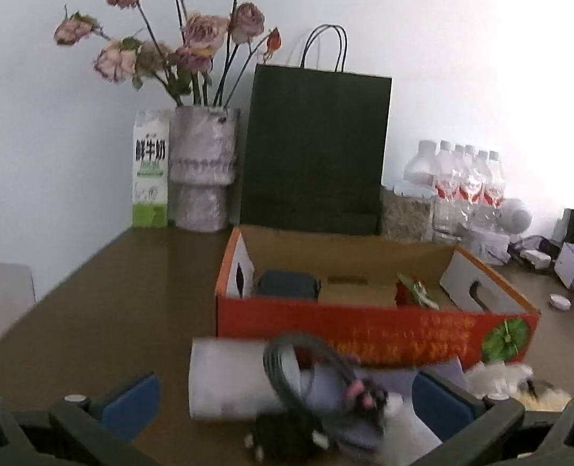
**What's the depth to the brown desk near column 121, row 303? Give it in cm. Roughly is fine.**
45

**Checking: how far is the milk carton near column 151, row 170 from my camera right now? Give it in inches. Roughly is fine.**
29

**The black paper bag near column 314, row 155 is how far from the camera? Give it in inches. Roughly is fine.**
28

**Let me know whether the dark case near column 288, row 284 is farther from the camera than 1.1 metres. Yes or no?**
No.

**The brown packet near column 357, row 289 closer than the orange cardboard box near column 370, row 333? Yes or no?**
No.

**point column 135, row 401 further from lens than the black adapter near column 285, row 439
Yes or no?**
No.

